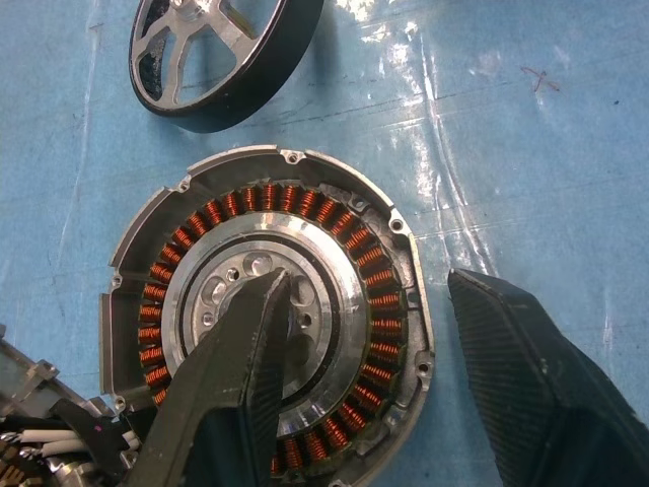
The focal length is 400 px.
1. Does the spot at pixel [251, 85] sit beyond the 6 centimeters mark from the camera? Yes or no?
yes
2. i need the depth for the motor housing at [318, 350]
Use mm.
109 millimeters
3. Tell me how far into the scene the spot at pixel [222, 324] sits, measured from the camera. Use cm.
7.5 centimeters
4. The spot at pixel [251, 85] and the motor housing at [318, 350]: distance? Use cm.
8.3 centimeters
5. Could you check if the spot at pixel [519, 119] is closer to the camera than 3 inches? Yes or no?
no
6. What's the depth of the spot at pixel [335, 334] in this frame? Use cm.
10.9 centimeters
